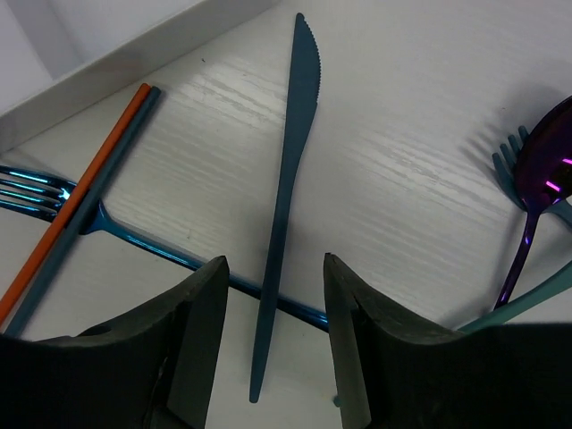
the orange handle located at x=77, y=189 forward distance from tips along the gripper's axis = 0.037 meters
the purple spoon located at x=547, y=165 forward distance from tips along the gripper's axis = 0.029 meters
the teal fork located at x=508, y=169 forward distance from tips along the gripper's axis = 0.037 meters
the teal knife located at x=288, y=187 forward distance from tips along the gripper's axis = 0.038 meters
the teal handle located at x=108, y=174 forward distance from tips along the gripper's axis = 0.042 meters
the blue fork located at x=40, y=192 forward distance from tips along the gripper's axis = 0.037 meters
